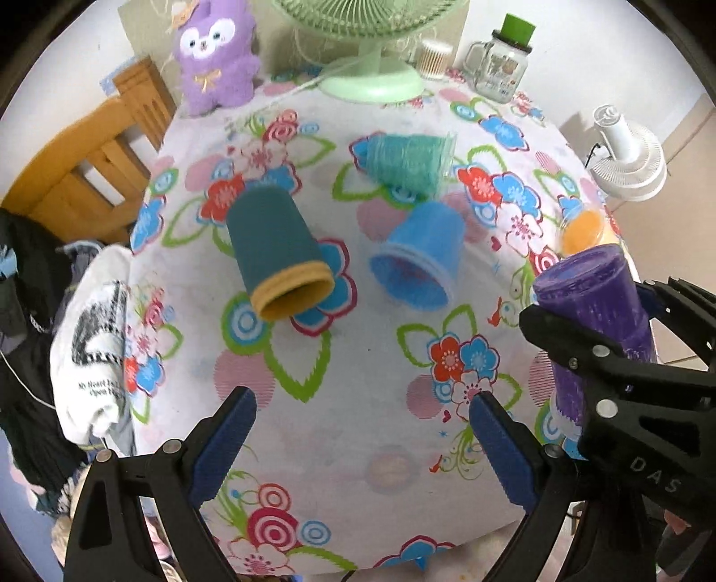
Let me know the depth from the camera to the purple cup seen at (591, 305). approx. 86mm
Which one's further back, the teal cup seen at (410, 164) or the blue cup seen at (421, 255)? the teal cup
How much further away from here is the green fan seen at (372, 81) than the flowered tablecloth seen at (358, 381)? approx. 86mm
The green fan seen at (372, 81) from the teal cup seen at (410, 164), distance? approx. 234mm
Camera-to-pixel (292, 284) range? approx. 185mm
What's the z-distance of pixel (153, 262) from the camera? approx. 245mm
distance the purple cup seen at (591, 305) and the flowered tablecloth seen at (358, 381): approx. 181mm
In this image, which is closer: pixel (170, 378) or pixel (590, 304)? pixel (590, 304)
